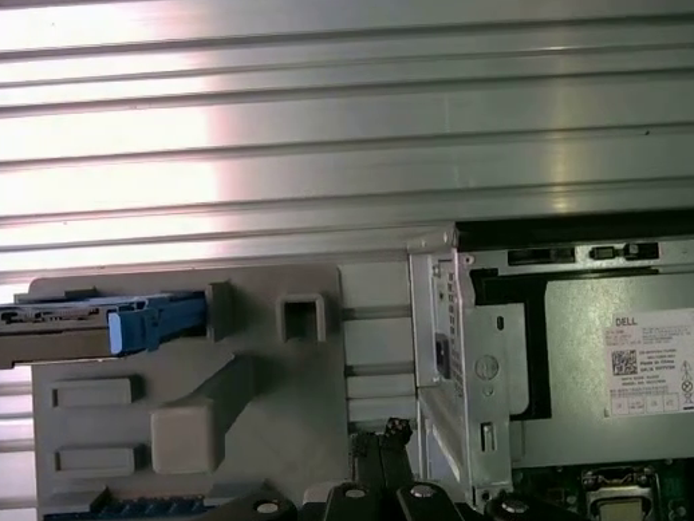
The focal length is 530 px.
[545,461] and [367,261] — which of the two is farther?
[367,261]

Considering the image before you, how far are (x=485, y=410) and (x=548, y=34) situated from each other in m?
0.29

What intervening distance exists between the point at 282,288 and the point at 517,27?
0.819 feet

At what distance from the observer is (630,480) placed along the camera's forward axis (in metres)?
0.35

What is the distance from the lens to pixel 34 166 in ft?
1.24

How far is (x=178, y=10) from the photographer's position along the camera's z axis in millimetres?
374

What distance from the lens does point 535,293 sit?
8.17 inches

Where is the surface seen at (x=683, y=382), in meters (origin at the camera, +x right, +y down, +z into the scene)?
(0.138, 0.050, 0.217)

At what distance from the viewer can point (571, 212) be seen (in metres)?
0.37

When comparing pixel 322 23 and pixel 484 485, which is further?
pixel 322 23

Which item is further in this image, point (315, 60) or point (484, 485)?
point (315, 60)

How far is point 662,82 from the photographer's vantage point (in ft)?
1.23

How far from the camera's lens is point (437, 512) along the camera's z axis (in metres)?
0.11

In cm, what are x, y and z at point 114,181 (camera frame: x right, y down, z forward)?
(-16.6, -5.6, 37.5)

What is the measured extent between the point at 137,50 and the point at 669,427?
0.39 metres

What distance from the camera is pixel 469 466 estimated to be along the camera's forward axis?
204 millimetres

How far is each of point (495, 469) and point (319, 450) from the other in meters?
0.19

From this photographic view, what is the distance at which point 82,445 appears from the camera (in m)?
0.36

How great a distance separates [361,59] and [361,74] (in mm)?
11

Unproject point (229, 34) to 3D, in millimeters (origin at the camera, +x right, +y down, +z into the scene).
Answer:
(-84, -162, 374)

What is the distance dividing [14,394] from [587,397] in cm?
37.1
